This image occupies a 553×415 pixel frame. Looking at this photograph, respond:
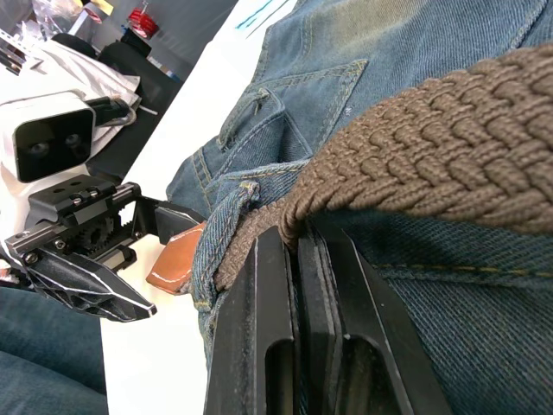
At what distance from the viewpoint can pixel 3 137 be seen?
153 millimetres

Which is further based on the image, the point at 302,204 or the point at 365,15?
the point at 365,15

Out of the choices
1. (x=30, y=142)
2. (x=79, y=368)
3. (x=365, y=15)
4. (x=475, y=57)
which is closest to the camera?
(x=475, y=57)

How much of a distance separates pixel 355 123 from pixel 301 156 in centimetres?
11.7

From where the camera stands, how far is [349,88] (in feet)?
0.64

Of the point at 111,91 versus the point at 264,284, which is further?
the point at 111,91

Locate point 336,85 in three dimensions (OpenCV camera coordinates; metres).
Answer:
(0.036, -0.072, 0.203)

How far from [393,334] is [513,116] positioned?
4.2cm

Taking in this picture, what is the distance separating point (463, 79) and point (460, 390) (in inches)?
2.67

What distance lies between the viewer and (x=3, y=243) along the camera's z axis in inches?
6.63

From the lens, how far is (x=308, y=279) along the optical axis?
0.07 m

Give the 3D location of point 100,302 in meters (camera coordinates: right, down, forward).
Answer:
(-0.075, 0.042, 0.143)

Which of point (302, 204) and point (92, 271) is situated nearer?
point (302, 204)

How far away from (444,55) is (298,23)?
0.18 m

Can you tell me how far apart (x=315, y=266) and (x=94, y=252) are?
0.552 ft

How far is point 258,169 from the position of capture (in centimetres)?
14.0

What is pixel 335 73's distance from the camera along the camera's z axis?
0.688 feet

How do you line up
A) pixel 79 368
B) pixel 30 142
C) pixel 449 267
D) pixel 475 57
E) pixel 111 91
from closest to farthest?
pixel 449 267 → pixel 475 57 → pixel 30 142 → pixel 79 368 → pixel 111 91

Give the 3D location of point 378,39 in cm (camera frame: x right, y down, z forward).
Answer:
(6.0, -9.7, 19.7)

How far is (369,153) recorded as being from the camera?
0.07m

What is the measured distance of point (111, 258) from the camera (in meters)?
0.20

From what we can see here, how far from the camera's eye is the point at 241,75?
1.292ft

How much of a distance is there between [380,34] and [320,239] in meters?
0.17
